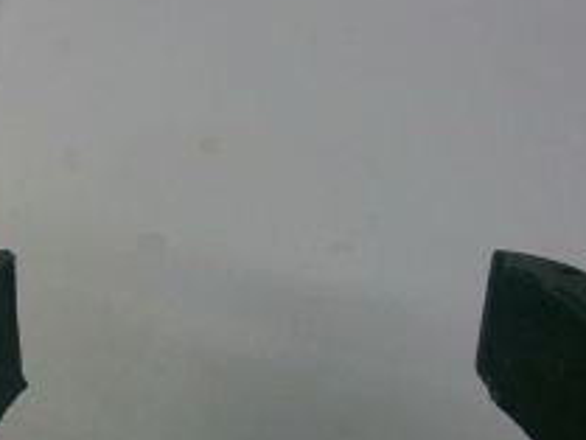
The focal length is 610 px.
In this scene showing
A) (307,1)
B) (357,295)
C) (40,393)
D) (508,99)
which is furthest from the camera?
(307,1)

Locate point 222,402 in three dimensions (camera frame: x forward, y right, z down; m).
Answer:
(0.159, -0.019, 0.049)

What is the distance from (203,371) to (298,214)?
0.196 ft

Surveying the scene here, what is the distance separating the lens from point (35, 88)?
0.218 m

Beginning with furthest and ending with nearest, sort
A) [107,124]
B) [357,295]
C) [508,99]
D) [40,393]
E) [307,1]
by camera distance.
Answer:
[307,1] → [508,99] → [107,124] → [357,295] → [40,393]

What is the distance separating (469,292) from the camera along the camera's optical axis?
7.32 inches

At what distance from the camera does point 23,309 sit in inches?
6.62

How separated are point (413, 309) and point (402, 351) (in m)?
0.014

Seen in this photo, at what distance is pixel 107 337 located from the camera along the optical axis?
166mm

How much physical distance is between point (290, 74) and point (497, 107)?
0.242 ft

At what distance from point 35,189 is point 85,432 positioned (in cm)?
8.5

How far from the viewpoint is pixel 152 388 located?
15.9 cm

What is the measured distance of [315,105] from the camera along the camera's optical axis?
0.734 ft

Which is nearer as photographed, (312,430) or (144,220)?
(312,430)

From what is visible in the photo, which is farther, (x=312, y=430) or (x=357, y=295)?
(x=357, y=295)

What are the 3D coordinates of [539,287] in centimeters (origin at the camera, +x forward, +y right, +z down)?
(9.2, 3.4, 1.0)

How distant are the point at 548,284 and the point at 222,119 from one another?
0.146m

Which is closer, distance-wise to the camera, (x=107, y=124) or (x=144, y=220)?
(x=144, y=220)

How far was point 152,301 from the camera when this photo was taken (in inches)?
6.85

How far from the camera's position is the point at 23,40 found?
0.233 m

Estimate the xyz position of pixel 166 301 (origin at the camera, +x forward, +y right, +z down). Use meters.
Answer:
(0.175, -0.037, 0.024)

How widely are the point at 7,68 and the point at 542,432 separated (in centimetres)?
21.6

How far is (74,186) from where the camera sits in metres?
0.194
